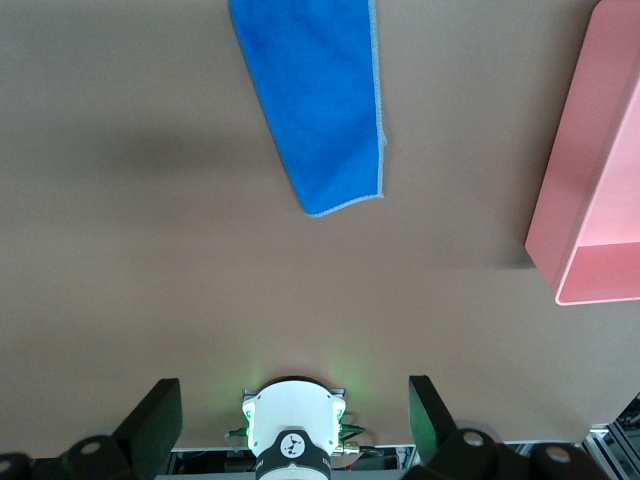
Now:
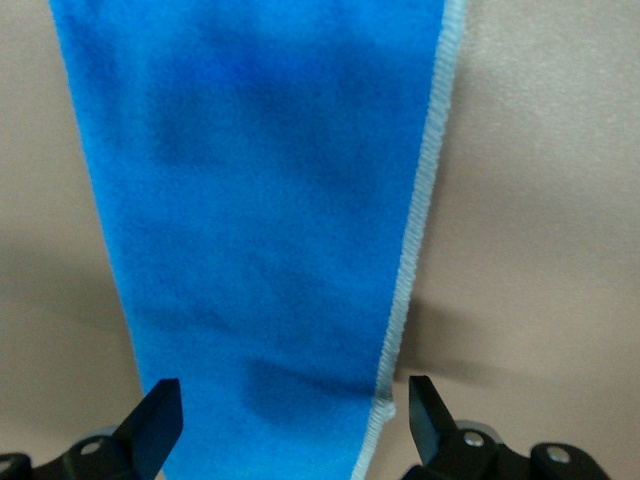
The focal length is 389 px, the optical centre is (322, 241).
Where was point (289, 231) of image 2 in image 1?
[334, 82]
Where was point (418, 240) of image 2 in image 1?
[379, 71]
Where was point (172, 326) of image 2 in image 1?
[296, 138]
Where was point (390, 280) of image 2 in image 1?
[373, 89]
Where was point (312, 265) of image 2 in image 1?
[345, 93]
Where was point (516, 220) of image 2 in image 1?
[408, 53]
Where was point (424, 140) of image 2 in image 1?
[372, 34]
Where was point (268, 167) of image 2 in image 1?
[322, 60]
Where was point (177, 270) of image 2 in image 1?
[295, 112]
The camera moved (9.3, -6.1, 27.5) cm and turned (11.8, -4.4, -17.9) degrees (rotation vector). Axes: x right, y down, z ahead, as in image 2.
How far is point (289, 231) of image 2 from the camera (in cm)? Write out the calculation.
Same point in image 1: (334, 82)
Lens distortion: small
With the camera's turn undone = (334, 82) rotated by (-11.8, 4.4, 17.9) degrees = (396, 182)
Disparity in x = 396 − 289 = 107 px
Pixels from centre = 396 − 322 = 74 px
Depth = (focal length × move right − pixels from centre × move ahead) / disparity = (389 × 9.3 − 74 × 27.5) / 107 = (3617.7 − 2035) / 107 = 1582.7 / 107 = 14.8 cm
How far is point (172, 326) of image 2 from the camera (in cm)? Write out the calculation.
Same point in image 1: (296, 138)
Lens distortion: small
With the camera's turn undone = (296, 138) rotated by (-11.8, 4.4, 17.9) degrees = (346, 221)
Disparity in x = 346 − 172 = 174 px
Pixels from centre = 346 − 322 = 24 px
Depth = (focal length × move right − pixels from centre × move ahead) / disparity = (389 × 9.3 − 24 × 27.5) / 174 = (3617.7 − 660) / 174 = 2957.7 / 174 = 17.0 cm
